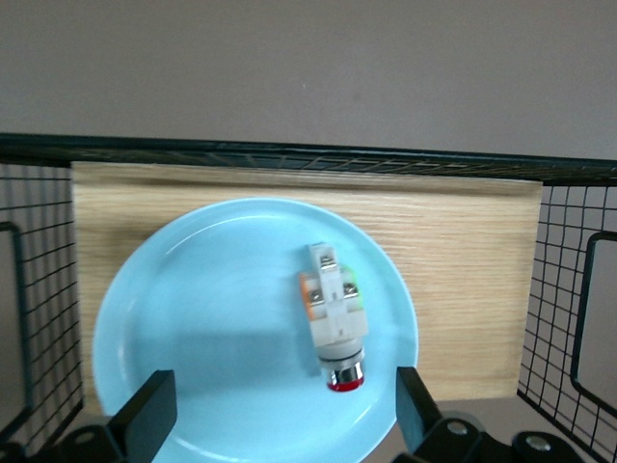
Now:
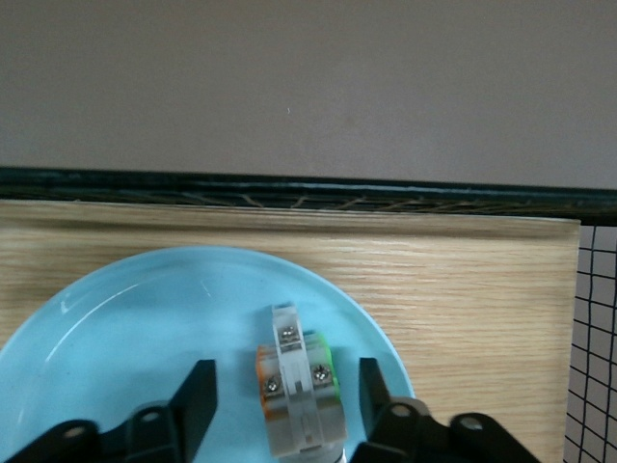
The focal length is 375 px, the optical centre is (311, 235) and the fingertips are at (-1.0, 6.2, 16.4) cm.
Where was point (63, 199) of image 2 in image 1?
[151, 161]
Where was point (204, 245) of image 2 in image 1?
[256, 198]
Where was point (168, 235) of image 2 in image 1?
[228, 191]
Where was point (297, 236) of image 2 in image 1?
[327, 192]
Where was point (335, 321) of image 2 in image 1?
[355, 257]
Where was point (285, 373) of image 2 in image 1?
[325, 286]
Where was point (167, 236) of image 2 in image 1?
[227, 191]
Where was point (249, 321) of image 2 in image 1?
[291, 256]
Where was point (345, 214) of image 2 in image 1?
[363, 175]
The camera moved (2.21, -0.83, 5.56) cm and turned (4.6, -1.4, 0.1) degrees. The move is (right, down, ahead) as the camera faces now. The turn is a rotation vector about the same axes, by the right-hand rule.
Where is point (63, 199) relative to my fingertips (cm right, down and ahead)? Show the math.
In image 1: (151, 161)
Lens distortion: small
With the camera's turn undone = (151, 161) rotated by (-4.6, 1.4, -0.1) degrees = (164, 193)
Disparity in x = 164 − 63 = 101 px
Pixels from centre = 164 − 311 = -147 px
Depth = (focal length × move right − pixels from centre × move ahead) ÷ disparity = (375 × 2.21 − (-147) × 5.56) ÷ 101 = (828.75 − (-817.32)) ÷ 101 = 1646.07 ÷ 101 = 16.3 cm
Right of the camera = (x − centre x) × depth ÷ focal length = (63 − 311) × 16.3 ÷ 375 = -10.8 cm
Down from the camera = (y − centre y) × depth ÷ focal length = (199 − 235) × 16.3 ÷ 375 = -1.6 cm
Offset = (right, down, depth) − fingertips = (-10.8, -1.6, 16.3) − (-1.0, 6.2, 16.4) = (-9.8, -7.8, -0.1) cm
Between the fingers? no
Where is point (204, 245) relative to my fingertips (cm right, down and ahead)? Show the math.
In image 1: (256, 198)
Lens distortion: small
With the camera's turn undone = (256, 198) rotated by (-4.6, 1.4, -0.1) degrees = (266, 228)
Disparity in x = 266 − 204 = 62 px
Pixels from centre = 266 − 311 = -45 px
Depth = (focal length × move right − pixels from centre × move ahead) ÷ disparity = (375 × 2.21 − (-45) × 5.56) ÷ 62 = (828.75 − (-250.2)) ÷ 62 = 1078.95 ÷ 62 = 17.4 cm
Right of the camera = (x − centre x) × depth ÷ focal length = (204 − 311) × 17.4 ÷ 375 = -5.0 cm
Down from the camera = (y − centre y) × depth ÷ focal length = (245 − 235) × 17.4 ÷ 375 = 0.5 cm
Offset = (right, down, depth) − fingertips = (-5.0, 0.5, 17.4) − (-1.0, 6.2, 16.4) = (-4.0, -5.7, 1.0) cm
Between the fingers? no
